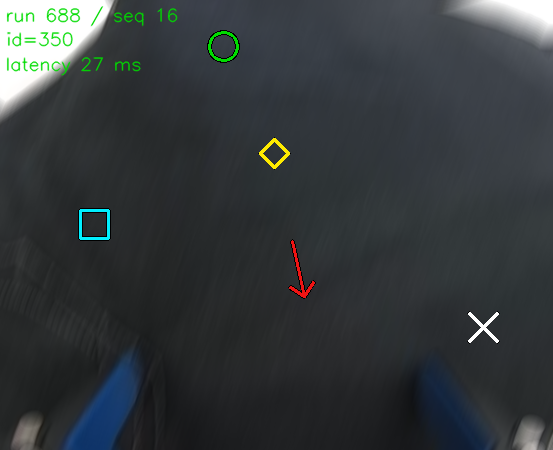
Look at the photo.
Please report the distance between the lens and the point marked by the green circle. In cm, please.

around 15.9cm

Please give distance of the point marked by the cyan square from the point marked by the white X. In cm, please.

around 15.2cm

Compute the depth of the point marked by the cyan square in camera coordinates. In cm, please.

around 12.9cm

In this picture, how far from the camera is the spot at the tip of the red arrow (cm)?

around 11.7cm

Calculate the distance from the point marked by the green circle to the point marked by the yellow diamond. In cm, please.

around 6.8cm

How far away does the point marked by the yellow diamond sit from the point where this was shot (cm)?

around 13.6cm

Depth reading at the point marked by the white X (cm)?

around 11.3cm

